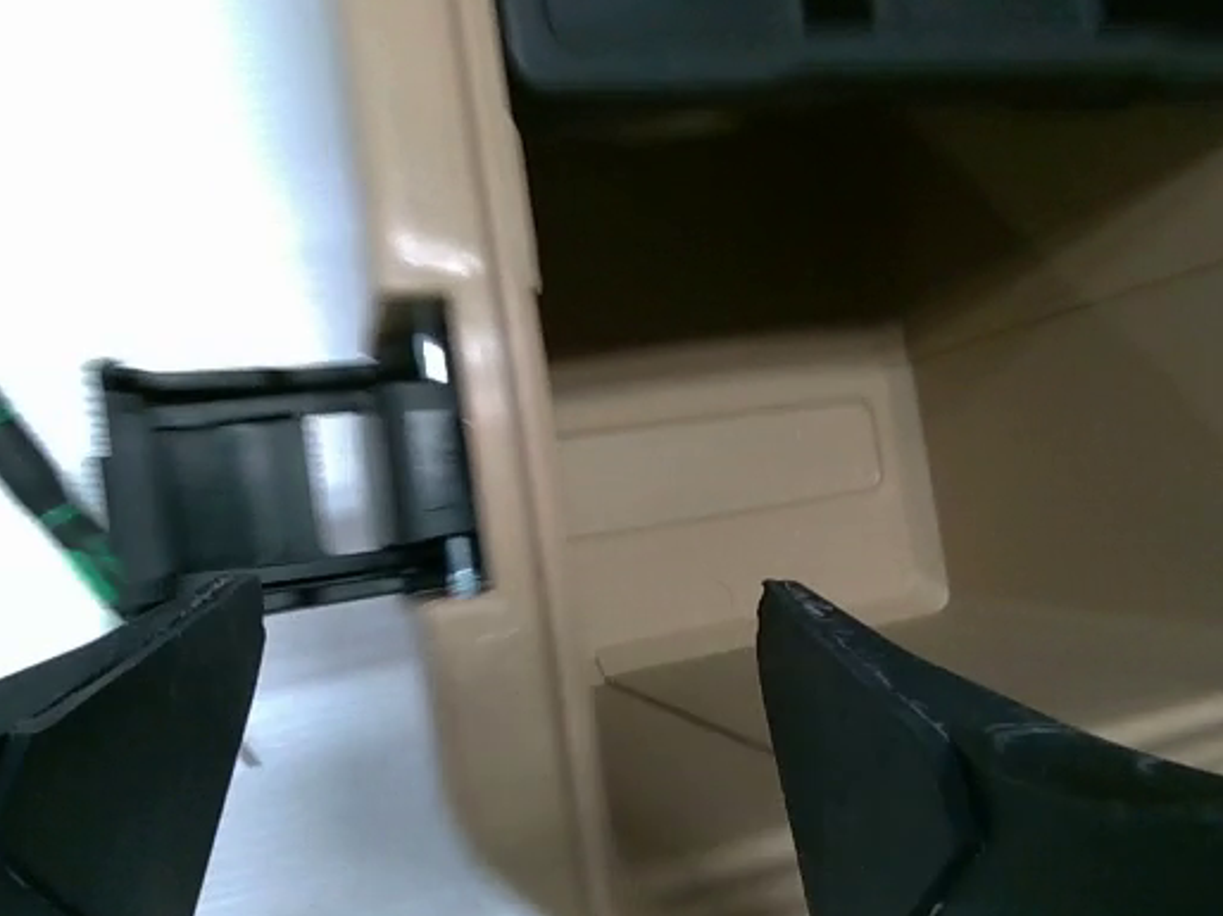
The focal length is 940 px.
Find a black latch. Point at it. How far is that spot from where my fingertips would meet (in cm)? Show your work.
Where the fingertips would meet: at (505, 599), depth ~ 14.9 cm
Black latch: at (205, 462), depth ~ 17.9 cm
Ahead = object depth - fingertip depth = 17.9 - 14.9 = 3.0 cm
Right of the fingertips ~ -5.8 cm
Down from the fingertips ~ -2.3 cm
Straight-line distance = sqrt(ahead**2 + right**2 + down**2) = sqrt(3.0**2 + (-5.8)**2 + (-2.3)**2) = 6.9 cm
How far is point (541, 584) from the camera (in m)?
0.15
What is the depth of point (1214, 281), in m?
0.25
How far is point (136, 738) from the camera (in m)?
0.10
